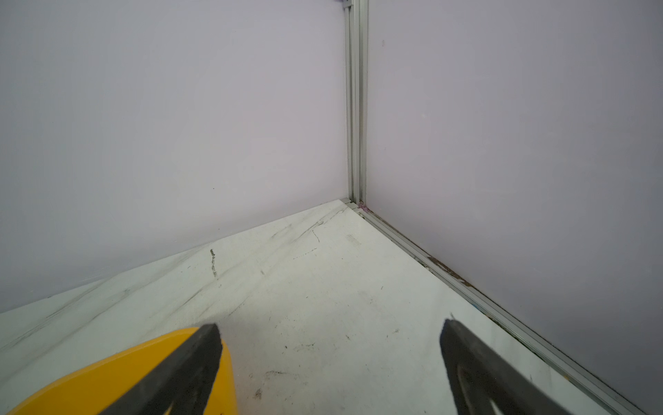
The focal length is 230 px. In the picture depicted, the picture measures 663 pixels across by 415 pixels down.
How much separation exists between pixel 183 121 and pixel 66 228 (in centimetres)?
22.3

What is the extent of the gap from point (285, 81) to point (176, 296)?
363 millimetres

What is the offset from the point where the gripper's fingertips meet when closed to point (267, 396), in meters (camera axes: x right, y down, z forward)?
(-0.054, 0.119, 0.120)

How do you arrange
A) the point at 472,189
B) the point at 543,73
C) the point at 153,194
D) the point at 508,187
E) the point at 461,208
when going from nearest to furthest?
1. the point at 543,73
2. the point at 508,187
3. the point at 472,189
4. the point at 461,208
5. the point at 153,194

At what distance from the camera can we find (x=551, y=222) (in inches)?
10.08

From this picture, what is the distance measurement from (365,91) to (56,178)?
0.499m

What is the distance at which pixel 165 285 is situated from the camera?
342mm

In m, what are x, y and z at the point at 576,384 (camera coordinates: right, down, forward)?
(0.231, 0.160, 0.215)

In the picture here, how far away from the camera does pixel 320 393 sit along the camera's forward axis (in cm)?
21.6

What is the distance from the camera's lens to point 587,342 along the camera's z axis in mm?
256

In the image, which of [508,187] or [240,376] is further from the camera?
[508,187]

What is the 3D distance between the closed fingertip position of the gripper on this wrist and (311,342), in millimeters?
190

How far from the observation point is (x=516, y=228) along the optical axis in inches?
11.38

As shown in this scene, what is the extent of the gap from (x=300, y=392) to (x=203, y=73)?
408mm

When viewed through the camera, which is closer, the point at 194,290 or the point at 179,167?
the point at 194,290

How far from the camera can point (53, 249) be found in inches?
13.56

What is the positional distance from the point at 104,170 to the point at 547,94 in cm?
55.8

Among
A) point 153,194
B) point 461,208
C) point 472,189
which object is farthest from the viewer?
point 153,194

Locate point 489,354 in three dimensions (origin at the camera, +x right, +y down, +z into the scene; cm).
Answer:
(5.0, 4.4, 7.2)

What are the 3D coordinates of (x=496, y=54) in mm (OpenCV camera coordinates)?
(187, -152, 258)

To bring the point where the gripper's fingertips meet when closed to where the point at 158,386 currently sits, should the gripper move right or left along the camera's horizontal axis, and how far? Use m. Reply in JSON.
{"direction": "left", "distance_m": 0.046}

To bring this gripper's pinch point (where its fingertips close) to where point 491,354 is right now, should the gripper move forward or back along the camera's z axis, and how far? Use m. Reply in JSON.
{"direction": "back", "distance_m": 0.023}

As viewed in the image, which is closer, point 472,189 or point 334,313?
point 334,313

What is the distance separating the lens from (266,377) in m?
0.228

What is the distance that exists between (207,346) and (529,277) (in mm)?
363

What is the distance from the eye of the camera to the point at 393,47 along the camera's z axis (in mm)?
376

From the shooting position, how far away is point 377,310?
0.946 feet
